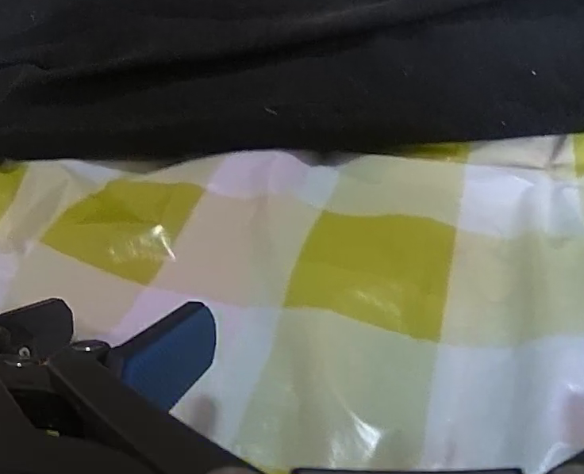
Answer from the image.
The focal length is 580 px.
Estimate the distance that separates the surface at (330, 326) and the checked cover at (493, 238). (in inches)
2.9
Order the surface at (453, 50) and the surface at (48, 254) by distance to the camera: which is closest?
surface at (48, 254)
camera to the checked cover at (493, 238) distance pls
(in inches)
8.6
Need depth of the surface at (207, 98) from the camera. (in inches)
11.8
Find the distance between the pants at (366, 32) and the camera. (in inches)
12.5
